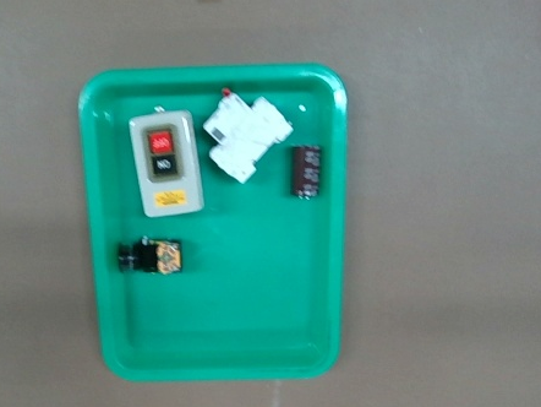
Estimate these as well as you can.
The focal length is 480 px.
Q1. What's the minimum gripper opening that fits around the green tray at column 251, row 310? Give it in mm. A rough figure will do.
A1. Approx. 261 mm.

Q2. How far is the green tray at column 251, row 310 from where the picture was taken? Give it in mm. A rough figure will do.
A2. Approx. 543 mm.

